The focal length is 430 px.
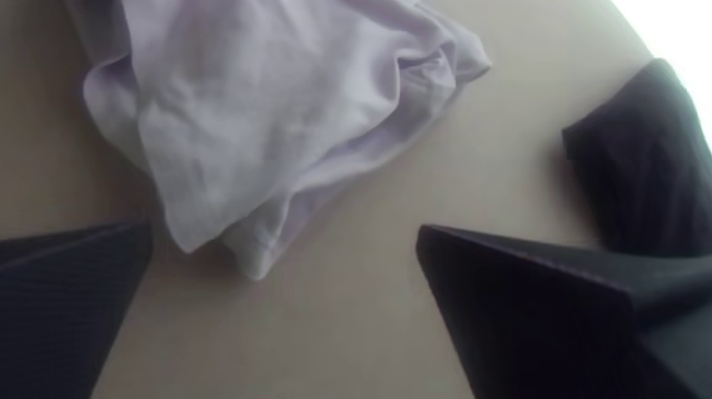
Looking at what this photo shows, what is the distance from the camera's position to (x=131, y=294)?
0.092 m

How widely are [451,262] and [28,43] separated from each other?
27.8 cm

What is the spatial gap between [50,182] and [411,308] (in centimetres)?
20.9

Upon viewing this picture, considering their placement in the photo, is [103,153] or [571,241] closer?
[103,153]

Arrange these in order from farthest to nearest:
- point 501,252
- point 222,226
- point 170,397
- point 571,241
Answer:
1. point 571,241
2. point 170,397
3. point 222,226
4. point 501,252

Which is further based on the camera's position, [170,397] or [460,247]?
[170,397]

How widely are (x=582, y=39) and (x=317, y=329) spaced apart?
307 millimetres

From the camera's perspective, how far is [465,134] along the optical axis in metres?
0.259

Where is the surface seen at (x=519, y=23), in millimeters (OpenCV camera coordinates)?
(132, -130, 297)

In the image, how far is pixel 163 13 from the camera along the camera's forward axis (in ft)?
0.623

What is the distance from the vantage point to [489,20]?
29.0 centimetres

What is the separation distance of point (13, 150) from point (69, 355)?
0.660 feet

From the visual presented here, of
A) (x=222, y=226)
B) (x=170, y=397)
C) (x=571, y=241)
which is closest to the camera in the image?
(x=222, y=226)

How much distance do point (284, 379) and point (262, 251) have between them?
0.229ft

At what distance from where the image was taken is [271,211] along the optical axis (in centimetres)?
17.9

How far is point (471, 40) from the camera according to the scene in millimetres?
228

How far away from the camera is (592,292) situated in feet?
0.190

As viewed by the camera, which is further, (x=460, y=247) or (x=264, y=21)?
(x=264, y=21)

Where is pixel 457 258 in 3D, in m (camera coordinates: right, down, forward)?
(0.022, 0.013, 0.092)

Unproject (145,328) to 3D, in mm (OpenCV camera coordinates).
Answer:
(-102, 69, 191)

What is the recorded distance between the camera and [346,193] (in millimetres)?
233

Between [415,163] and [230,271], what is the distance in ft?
0.388

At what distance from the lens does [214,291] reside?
204mm
